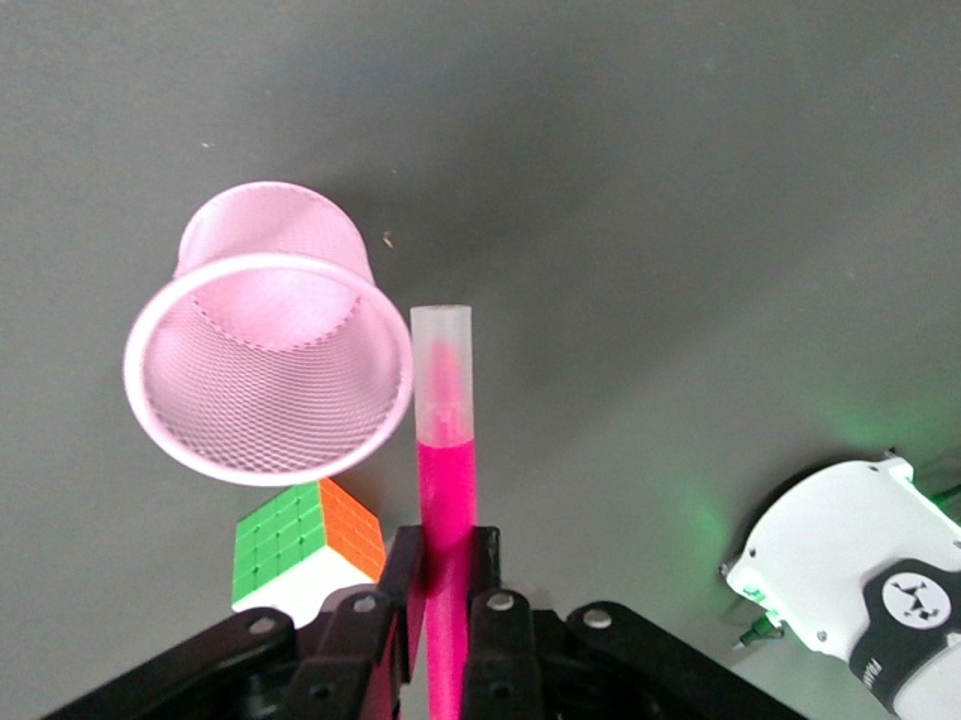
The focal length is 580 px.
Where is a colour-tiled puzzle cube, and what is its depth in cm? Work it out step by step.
Position in the image: (313, 542)
Endpoints: (232, 595), (369, 511)
Span in the image = sqrt((369 - 232)^2 + (595 - 511)^2) = 161 px
True span ≈ 8.4 cm
Distance from the camera = focal length * true span / span in the image = 580 * 8.4 / 161 = 30.3 cm
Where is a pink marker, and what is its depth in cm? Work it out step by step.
Position in the image: (446, 495)
Endpoints: (420, 514), (476, 511)
Span in the image = sqrt((476 - 420)^2 + (514 - 511)^2) = 56 px
True span ≈ 1.4 cm
Distance from the camera = focal length * true span / span in the image = 580 * 1.4 / 56 = 14.5 cm
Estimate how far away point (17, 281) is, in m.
0.237
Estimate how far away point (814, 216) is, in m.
0.344
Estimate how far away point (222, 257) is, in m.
0.168
